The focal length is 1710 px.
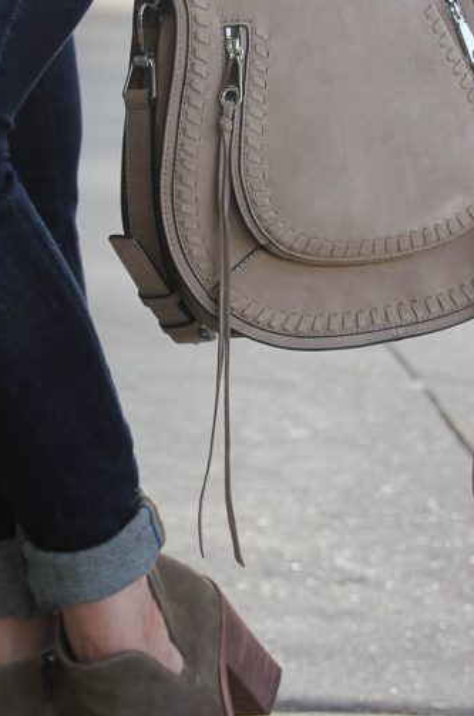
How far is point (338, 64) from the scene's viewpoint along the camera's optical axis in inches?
57.6

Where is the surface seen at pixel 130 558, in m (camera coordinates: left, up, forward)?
(0.10, -0.18, 1.53)

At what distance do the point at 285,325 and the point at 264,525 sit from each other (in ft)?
4.48

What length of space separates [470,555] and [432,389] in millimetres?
1058

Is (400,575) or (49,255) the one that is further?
(400,575)

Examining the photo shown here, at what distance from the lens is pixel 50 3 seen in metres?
1.39

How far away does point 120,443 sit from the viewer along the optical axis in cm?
152

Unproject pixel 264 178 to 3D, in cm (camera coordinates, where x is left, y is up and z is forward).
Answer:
(-2, 15, 142)

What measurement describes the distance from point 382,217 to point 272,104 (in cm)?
14

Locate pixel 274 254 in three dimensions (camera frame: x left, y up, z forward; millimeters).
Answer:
(-31, 88, 1448)

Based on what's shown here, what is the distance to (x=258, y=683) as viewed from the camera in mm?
1767

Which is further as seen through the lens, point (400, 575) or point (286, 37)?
point (400, 575)

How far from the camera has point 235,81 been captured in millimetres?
1412

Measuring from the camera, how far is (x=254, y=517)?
284 centimetres

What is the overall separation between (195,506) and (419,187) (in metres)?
1.48

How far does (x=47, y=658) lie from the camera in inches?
64.6

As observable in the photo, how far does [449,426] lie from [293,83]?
206cm

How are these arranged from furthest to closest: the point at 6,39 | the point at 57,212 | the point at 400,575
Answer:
1. the point at 400,575
2. the point at 57,212
3. the point at 6,39

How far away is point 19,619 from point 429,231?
0.53 m

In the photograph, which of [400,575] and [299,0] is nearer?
[299,0]

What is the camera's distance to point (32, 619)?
1.63 metres

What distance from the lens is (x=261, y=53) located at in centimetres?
143

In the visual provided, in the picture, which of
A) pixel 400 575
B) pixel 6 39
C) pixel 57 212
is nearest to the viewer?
pixel 6 39
